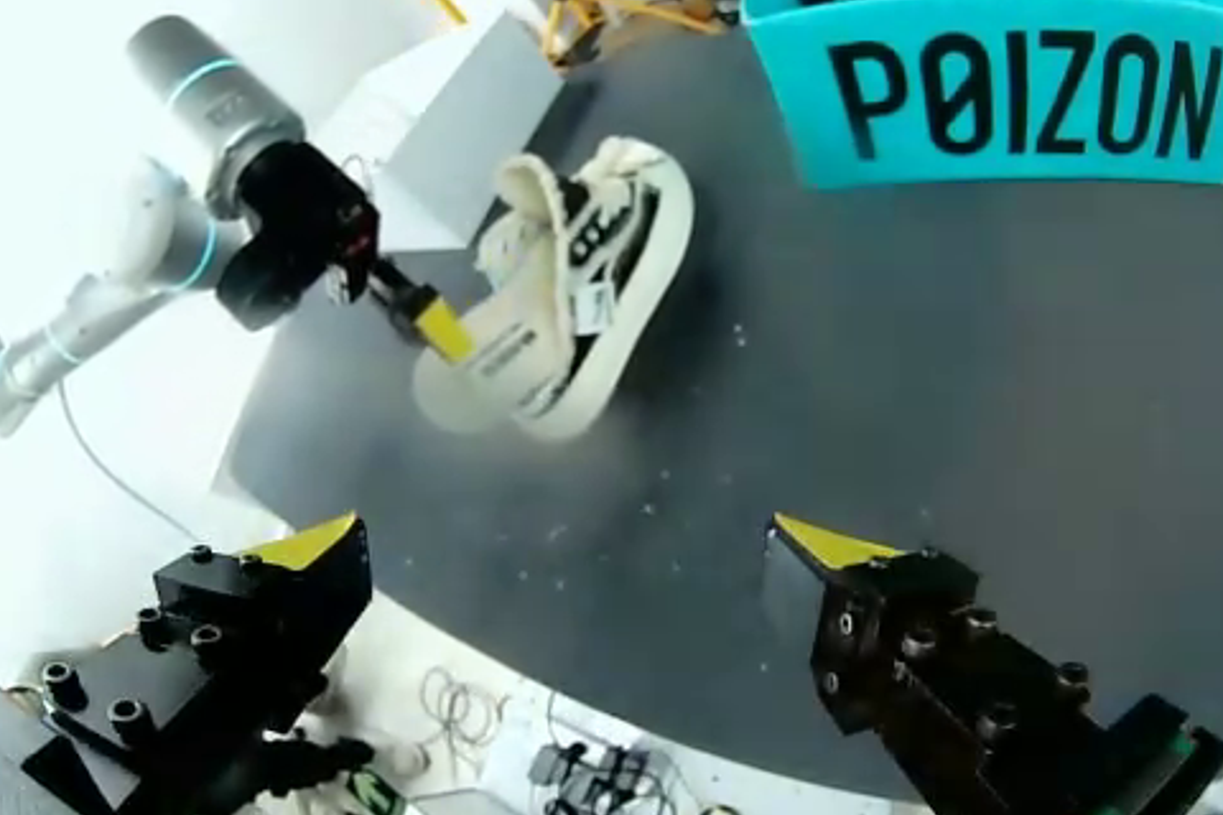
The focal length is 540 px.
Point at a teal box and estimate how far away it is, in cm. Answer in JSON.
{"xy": [956, 21], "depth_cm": 20.7}
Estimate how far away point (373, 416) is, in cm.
54.6
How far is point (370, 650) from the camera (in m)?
1.34
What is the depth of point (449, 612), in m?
0.37
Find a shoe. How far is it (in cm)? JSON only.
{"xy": [582, 258], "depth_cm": 36.0}
